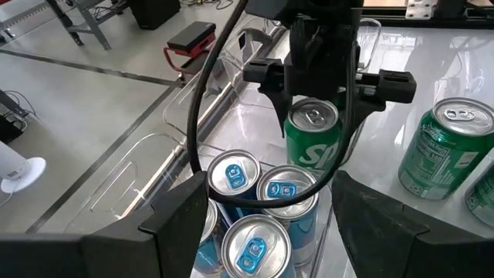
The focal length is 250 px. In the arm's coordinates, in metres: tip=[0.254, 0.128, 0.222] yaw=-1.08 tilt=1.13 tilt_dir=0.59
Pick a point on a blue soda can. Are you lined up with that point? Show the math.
Blue soda can: pixel (287, 180)
Going straight down, the gripper lands at: (291, 257)
Error right in the image ≈ 0.004 m
Error up in the image ≈ 0.063 m
Image right, in the arm's axes = (cos(yaw), sin(yaw)) = (cos(-1.08), sin(-1.08)) = (0.471, -0.882)
Image up, in the arm's axes = (-sin(yaw), cos(yaw)) = (0.882, 0.471)
Move = error right × image right + error up × image up = 0.004 × (0.471, -0.882) + 0.063 × (0.882, 0.471) = (0.057, 0.026) m
Target = tip + move = (0.254, 0.128) + (0.057, 0.026) = (0.311, 0.154) m
Distance to move = √(0.057² + 0.026²) = 0.063 m
Lined up (within 0.02 m)? 0.063 ≥ 0.02, so no
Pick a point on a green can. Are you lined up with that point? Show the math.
Green can: pixel (312, 123)
Going straight down, the gripper lands at: (291, 257)
Error right in the image ≈ 0.039 m
Error up in the image ≈ 0.138 m
Image right, in the arm's axes = (cos(yaw), sin(yaw)) = (cos(-1.08), sin(-1.08)) = (0.471, -0.882)
Image up, in the arm's axes = (-sin(yaw), cos(yaw)) = (0.882, 0.471)
Move = error right × image right + error up × image up = 0.039 × (0.471, -0.882) + 0.138 × (0.882, 0.471) = (0.140, 0.031) m
Target = tip + move = (0.254, 0.128) + (0.140, 0.031) = (0.394, 0.159) m
Distance to move = √(0.140² + 0.031²) = 0.143 m
Lined up (within 0.02 m)? 0.143 ≥ 0.02, so no
